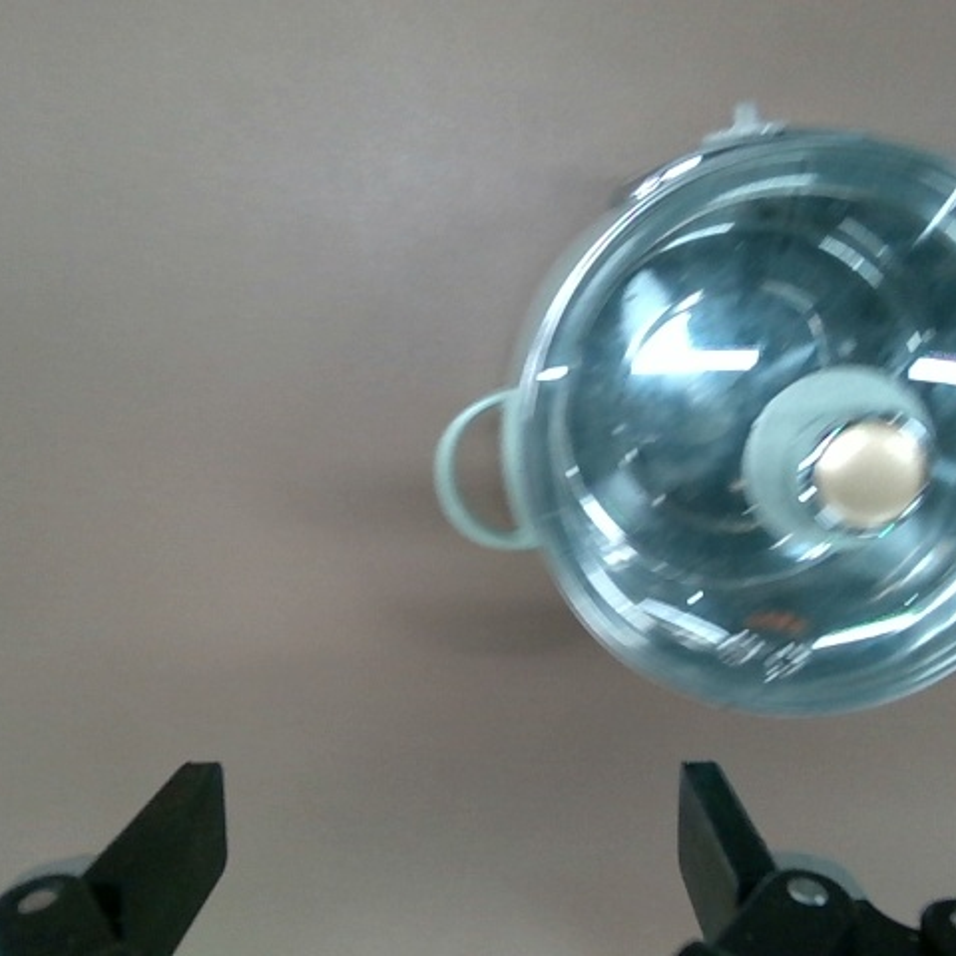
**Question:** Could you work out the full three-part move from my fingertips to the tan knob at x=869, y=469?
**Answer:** Right: 13.5 centimeters, up: 5.9 centimeters and forward: 10.4 centimeters.

